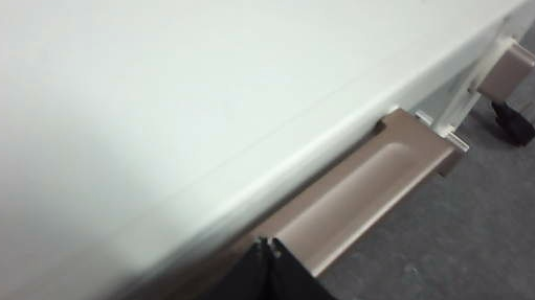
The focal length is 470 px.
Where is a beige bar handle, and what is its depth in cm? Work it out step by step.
Location: (364, 191)
Edges: (332, 170), (376, 222)
Size in pixels = √((376 − 332)² + (222 − 170)²) = 68 px
Physical size ≈ 2.3 cm
Depth = focal length × physical size / size in pixels = 470 × 2.3 / 68 = 15.9 cm
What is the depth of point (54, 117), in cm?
14.5
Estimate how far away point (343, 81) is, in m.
0.170
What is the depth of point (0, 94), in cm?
14.8
